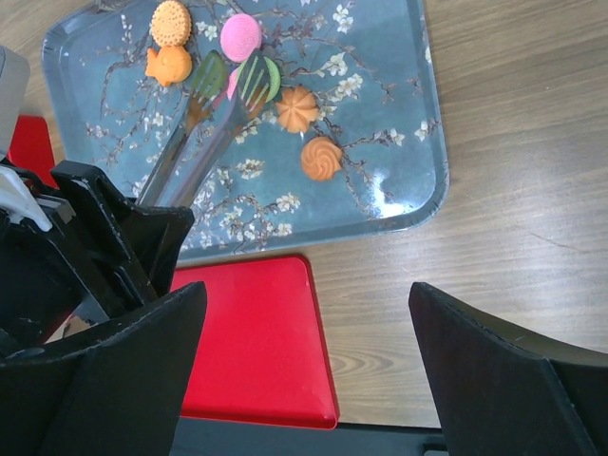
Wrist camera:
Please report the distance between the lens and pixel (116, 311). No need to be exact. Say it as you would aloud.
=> Twenty centimetres
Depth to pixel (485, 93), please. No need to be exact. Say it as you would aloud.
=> Thirty-one centimetres
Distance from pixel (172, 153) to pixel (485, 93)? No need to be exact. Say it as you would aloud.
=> Twenty-seven centimetres
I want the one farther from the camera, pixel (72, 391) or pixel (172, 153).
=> Pixel (172, 153)
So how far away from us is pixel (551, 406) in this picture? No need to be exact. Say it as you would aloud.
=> Seven centimetres
